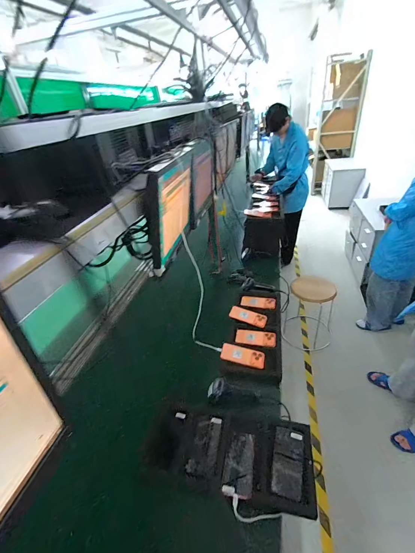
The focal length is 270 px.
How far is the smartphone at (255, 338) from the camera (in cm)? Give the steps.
Edges: (235, 336), (276, 341)
Physical size parallel to the image plane ≈ 17.9 cm
Size in pixels = √((276 - 235)² + (341 - 336)²) = 41 px
Depth = focal length × physical size / size in pixels = 270 × 17.9 / 41 = 117.9 cm
